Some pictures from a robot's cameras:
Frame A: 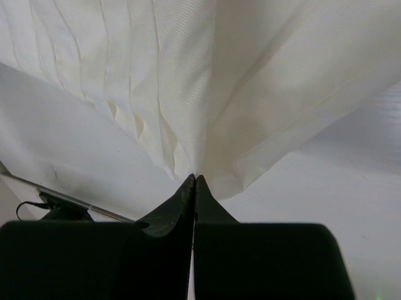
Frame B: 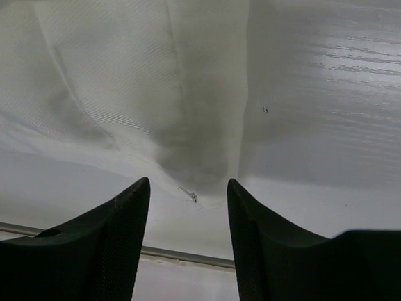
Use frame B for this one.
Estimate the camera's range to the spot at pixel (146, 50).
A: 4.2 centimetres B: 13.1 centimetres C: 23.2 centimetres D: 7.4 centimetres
B
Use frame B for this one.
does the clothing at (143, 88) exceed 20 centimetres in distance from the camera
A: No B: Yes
A
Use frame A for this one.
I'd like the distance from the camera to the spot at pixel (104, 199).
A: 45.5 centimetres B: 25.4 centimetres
A
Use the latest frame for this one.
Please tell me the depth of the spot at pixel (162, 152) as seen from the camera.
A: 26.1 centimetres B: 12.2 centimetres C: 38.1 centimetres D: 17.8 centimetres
D
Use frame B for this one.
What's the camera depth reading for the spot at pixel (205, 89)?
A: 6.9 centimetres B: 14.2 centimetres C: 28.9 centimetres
B
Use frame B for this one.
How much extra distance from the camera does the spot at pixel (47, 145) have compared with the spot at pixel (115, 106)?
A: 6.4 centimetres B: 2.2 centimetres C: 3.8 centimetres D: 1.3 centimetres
C
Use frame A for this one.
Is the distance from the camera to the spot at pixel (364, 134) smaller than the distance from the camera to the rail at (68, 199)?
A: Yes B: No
A
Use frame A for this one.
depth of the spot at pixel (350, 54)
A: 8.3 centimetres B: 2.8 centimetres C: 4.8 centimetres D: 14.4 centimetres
D
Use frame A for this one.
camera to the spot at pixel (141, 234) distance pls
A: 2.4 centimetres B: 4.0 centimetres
B
